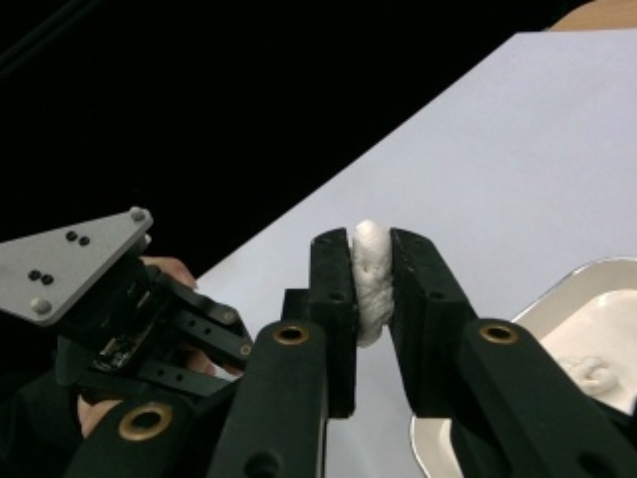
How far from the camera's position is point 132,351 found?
0.687 ft

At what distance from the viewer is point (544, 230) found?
28.0 centimetres

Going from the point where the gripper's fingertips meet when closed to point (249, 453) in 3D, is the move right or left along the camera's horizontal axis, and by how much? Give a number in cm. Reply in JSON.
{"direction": "left", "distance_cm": 2.0}

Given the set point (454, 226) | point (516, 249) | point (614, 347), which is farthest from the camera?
point (454, 226)

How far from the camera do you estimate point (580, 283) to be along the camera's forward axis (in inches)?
8.78

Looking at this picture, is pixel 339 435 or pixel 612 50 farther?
pixel 612 50

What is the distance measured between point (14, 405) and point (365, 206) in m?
0.334

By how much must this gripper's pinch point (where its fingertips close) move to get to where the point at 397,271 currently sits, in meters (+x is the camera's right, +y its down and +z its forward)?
(0.005, 0.001, -0.017)

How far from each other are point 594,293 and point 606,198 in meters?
0.081

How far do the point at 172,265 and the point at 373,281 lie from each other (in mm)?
174

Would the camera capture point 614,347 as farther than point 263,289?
No

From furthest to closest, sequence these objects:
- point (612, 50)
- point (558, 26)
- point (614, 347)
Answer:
point (558, 26) → point (612, 50) → point (614, 347)

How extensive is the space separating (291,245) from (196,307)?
9.54 inches

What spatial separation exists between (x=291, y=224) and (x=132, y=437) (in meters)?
0.445

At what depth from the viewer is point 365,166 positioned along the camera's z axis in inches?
19.64

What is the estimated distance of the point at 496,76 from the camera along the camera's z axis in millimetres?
479

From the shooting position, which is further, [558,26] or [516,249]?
[558,26]

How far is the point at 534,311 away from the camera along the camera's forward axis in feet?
0.732

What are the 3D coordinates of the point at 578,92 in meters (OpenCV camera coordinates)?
(0.226, -0.127, 0.368)

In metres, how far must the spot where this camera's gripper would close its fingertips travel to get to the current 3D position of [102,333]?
0.141

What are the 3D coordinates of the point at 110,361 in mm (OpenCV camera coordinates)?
(-98, 58, 207)

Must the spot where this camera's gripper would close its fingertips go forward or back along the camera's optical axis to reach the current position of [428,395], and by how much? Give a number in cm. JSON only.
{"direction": "back", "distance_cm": 3.1}

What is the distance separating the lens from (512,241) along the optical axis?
0.947 feet

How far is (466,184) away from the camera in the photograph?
36.5 centimetres

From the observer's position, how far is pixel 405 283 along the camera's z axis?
88 mm

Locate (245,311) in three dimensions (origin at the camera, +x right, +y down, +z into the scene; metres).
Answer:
(-0.069, 0.070, 0.418)

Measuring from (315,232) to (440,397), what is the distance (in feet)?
1.234
